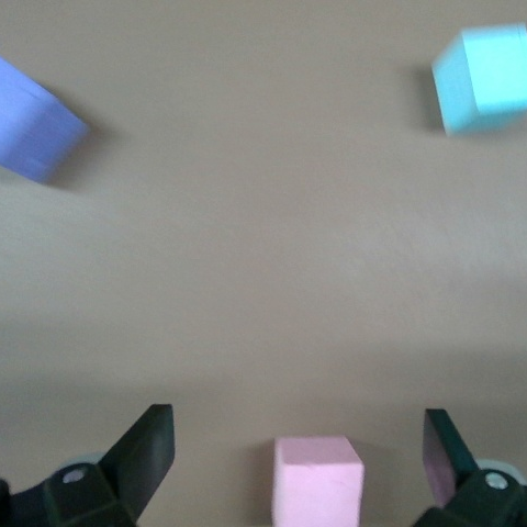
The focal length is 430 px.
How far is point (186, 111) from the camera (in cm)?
35.9
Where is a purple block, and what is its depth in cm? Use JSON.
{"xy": [23, 129], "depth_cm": 28.3}
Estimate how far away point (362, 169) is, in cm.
38.5
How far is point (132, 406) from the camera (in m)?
0.34
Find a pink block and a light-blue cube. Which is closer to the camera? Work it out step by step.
Pink block: pixel (318, 471), depth ≈ 30.2 cm
Light-blue cube: pixel (484, 76), depth ≈ 33.2 cm
Compare the depths: 30.2 < 33.2
Closer: pink block
